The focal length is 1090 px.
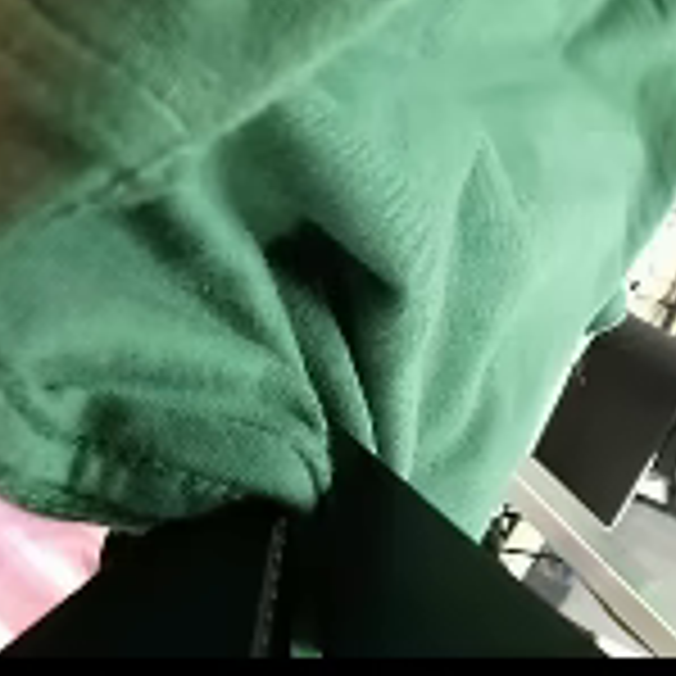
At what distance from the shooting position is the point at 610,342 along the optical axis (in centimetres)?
72.6

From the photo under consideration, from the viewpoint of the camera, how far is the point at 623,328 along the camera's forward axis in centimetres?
73.5

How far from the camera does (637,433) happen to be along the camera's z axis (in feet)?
2.337

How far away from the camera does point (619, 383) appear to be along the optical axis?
71.6 centimetres

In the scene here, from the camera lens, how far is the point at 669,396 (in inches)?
27.77

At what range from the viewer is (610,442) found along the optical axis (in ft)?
2.380
